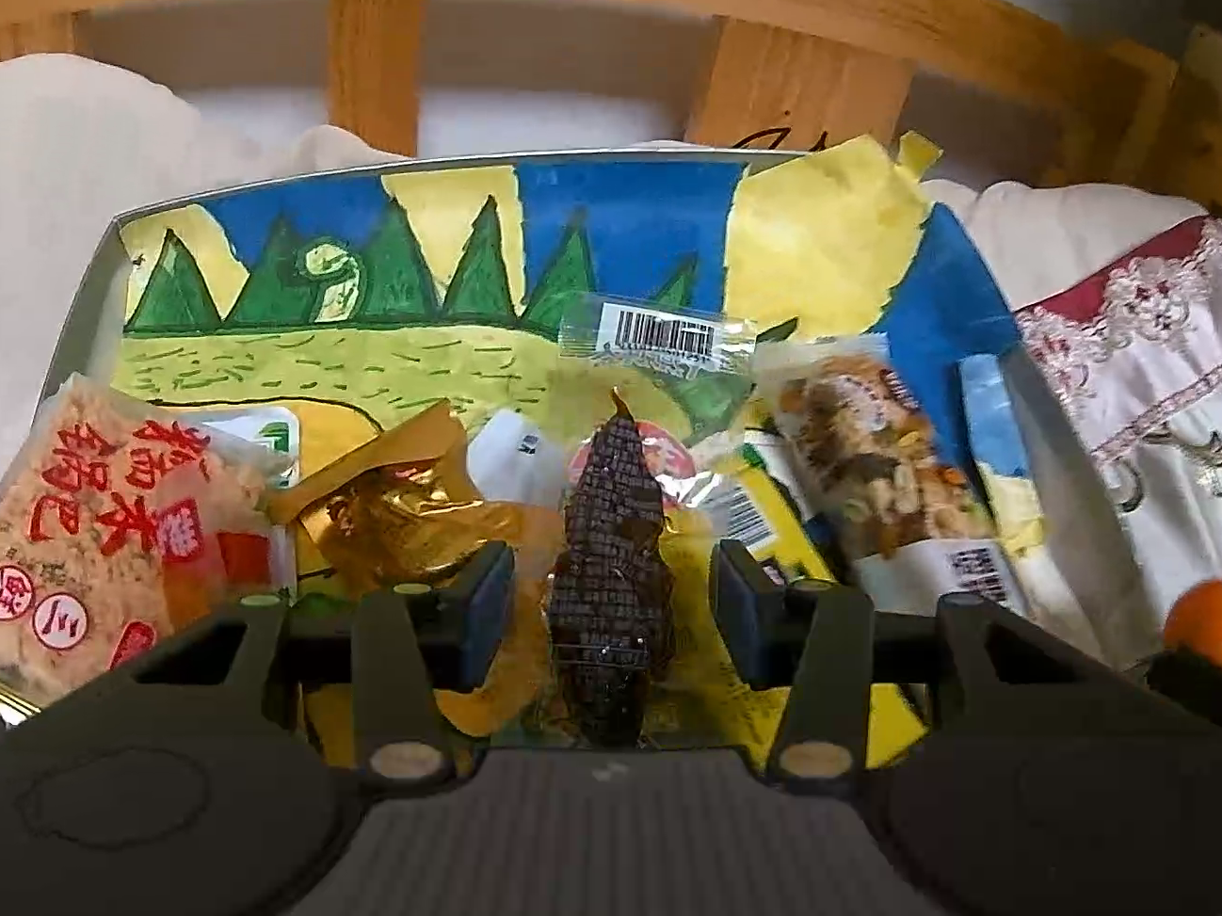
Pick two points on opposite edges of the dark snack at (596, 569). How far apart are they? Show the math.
Physical span ≈ 2.3 cm
Opposite edges: (554, 571), (668, 568)
Span in the image = √((668 - 554)² + (571 - 568)²) = 114 px
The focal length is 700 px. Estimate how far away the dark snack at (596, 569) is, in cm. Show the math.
Depth = focal length × physical span / span in the image = 700 × 2.3 / 114 = 14.1 cm
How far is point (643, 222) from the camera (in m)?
0.28
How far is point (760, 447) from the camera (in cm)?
23.7
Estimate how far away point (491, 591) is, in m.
0.12
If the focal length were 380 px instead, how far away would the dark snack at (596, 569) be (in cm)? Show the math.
Depth = focal length × physical span / span in the image = 380 × 2.3 / 114 = 7.7 cm
